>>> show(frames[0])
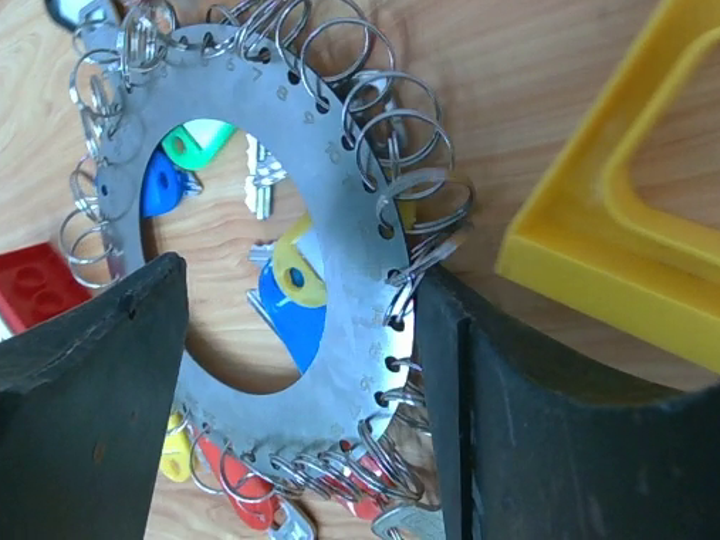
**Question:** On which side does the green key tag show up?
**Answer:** left

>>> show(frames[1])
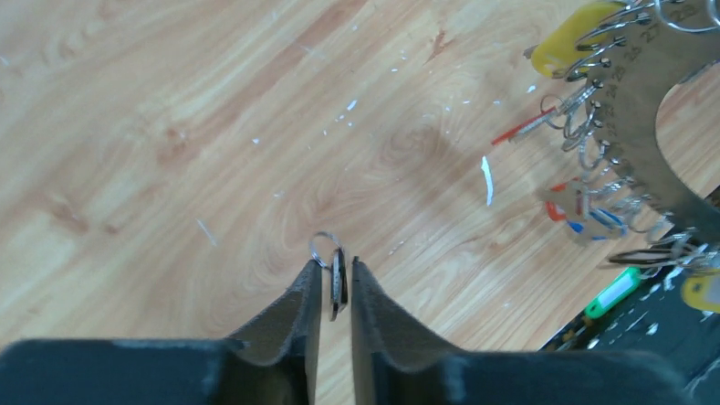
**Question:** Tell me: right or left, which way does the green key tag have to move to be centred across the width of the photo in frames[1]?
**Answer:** left

